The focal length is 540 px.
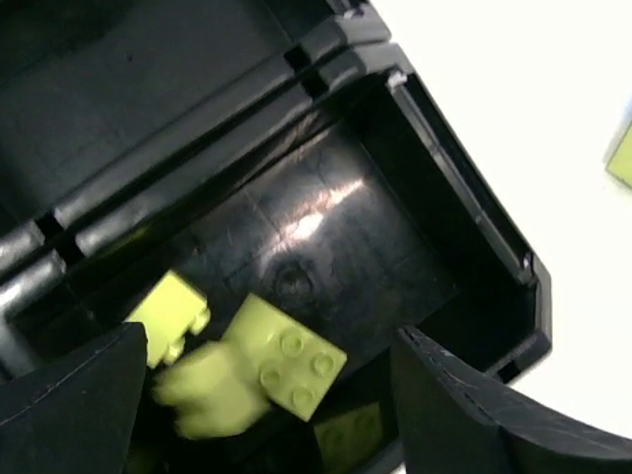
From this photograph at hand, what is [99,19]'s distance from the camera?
22.6cm

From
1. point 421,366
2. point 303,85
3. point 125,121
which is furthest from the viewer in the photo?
point 125,121

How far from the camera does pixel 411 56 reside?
0.837 feet

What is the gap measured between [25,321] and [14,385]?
0.07m

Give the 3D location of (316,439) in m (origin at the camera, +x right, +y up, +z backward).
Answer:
(0.000, -0.079, -0.203)

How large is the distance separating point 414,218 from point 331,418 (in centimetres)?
9.8

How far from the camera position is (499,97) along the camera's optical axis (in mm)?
263

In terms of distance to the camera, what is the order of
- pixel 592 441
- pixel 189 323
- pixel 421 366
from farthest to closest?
pixel 189 323 → pixel 421 366 → pixel 592 441

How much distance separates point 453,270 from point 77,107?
17.9 cm

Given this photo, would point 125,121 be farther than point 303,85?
Yes

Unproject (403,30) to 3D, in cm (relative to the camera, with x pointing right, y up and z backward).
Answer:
(4.0, 9.4, -25.4)

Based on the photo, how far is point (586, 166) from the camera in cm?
27.1

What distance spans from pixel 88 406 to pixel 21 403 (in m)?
0.02

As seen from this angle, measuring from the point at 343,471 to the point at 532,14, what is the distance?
0.746 feet

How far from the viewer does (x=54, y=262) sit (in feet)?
0.49

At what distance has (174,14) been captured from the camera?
0.764 feet

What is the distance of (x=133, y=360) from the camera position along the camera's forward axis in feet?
0.44

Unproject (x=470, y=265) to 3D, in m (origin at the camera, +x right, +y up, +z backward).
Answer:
(0.066, -0.012, -0.233)

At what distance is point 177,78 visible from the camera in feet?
0.76

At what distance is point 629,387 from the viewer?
0.27 metres

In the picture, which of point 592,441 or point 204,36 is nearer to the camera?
point 592,441

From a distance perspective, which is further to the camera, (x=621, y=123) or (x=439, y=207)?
(x=621, y=123)

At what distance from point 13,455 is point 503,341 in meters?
0.16
